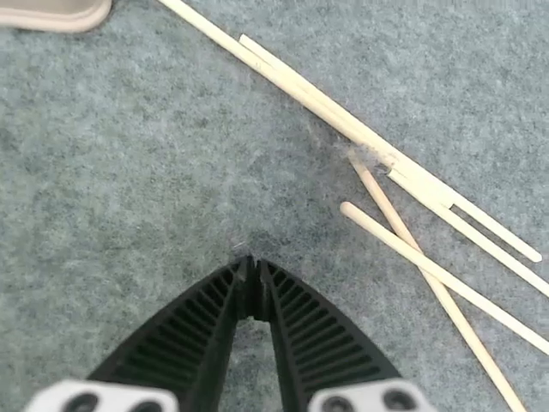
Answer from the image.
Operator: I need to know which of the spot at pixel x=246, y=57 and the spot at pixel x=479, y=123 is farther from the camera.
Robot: The spot at pixel x=479, y=123.
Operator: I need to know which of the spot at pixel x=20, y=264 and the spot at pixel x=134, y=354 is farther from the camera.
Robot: The spot at pixel x=20, y=264.
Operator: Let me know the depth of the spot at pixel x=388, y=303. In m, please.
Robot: 0.181 meters.
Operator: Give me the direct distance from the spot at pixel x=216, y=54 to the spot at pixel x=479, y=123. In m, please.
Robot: 0.155 meters.
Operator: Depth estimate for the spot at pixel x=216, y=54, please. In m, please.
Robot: 0.182 meters.
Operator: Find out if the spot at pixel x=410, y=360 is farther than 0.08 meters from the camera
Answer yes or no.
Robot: Yes.
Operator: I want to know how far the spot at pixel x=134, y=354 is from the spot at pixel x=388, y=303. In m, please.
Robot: 0.127 meters.
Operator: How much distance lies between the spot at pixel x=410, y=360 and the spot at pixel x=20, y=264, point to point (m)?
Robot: 0.164 meters.
